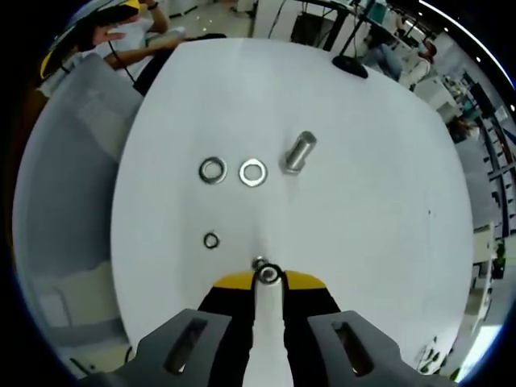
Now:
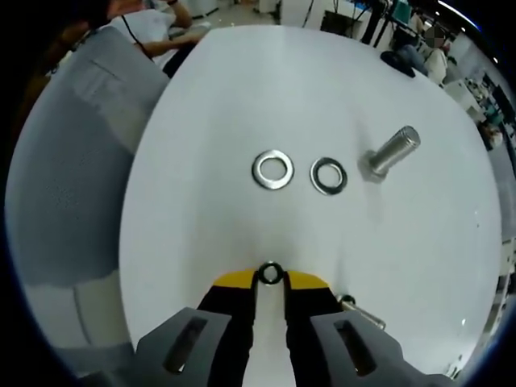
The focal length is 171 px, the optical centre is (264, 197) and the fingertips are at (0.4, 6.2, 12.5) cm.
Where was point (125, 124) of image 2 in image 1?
[109, 136]
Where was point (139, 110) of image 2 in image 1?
[120, 123]
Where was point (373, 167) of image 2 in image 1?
[289, 163]
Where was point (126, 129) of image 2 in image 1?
[110, 140]
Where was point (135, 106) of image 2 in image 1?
[117, 120]
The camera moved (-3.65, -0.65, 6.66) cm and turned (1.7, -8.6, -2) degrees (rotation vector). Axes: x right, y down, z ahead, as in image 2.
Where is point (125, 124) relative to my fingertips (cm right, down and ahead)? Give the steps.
In image 1: (109, 136)
Lens distortion: too large to triangulate
Depth ≈ 15.0 cm
Right of the camera ≈ -17.8 cm
Down from the camera ≈ -9.3 cm
From the fingertips = (right, down, depth) - fingertips = (-17.8, -9.3, 15.0) - (0.4, 6.2, 12.5) = (-18.2, -15.5, 2.5) cm
Is that point where the fingertips would close? no
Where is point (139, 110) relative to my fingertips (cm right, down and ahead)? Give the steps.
In image 1: (120, 123)
Lens distortion: too large to triangulate
Depth ≈ 16.5 cm
Right of the camera ≈ -17.1 cm
Down from the camera ≈ -11.8 cm
From the fingertips = (right, down, depth) - fingertips = (-17.1, -11.8, 16.5) - (0.4, 6.2, 12.5) = (-17.5, -18.0, 4.0) cm
Is that point where the fingertips would close? no
